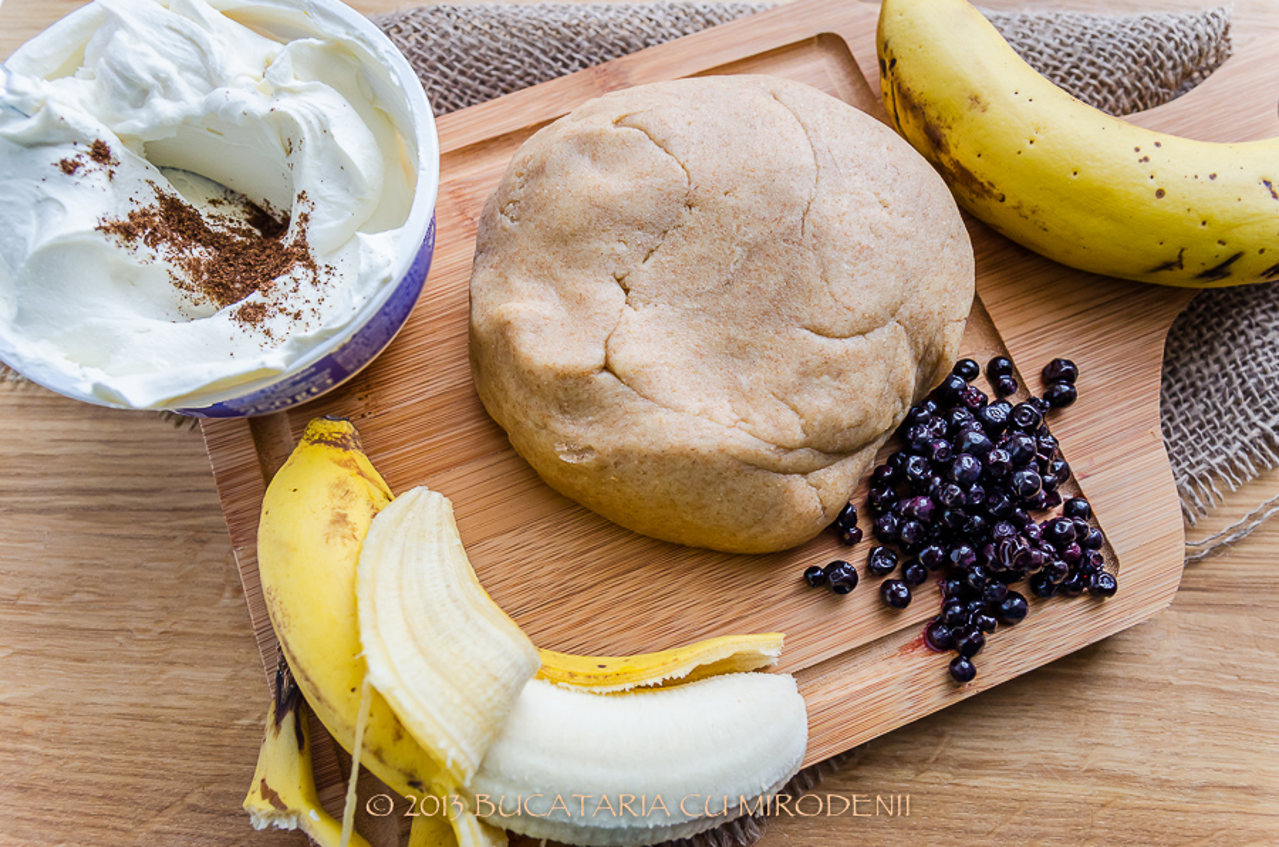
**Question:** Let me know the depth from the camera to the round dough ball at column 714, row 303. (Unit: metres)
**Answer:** 0.23 metres

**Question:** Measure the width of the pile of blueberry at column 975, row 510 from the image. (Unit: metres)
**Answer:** 0.08 metres

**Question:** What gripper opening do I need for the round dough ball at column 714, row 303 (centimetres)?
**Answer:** 12 centimetres

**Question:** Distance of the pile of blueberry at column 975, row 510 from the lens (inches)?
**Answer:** 10 inches

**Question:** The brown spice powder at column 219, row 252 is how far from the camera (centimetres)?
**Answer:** 22 centimetres

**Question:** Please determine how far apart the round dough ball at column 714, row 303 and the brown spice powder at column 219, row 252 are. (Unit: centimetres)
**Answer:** 12 centimetres

